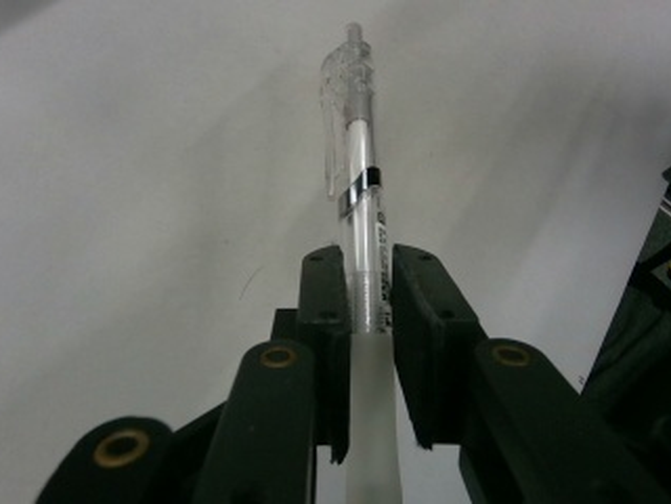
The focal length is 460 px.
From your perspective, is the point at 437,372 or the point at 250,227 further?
the point at 250,227

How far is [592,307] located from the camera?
19.7cm

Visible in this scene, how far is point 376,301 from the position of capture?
0.09m

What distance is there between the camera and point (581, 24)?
0.27 meters

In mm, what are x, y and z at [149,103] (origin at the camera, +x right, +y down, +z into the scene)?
(-72, -57, 175)

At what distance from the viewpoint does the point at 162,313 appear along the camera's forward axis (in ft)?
0.49

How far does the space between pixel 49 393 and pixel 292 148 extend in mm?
120

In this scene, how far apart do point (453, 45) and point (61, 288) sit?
20.7 centimetres

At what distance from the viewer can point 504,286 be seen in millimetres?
189

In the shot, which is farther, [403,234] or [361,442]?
[403,234]

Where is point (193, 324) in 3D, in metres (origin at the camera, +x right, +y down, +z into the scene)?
(-0.047, 0.024, 0.151)

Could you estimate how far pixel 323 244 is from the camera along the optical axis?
17.4 cm

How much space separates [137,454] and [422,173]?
16.7 cm

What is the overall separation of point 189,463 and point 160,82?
0.16 meters

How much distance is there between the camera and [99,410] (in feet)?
0.44

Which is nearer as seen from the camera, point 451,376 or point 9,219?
point 451,376

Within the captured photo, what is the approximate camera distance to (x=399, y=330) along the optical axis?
0.09 m
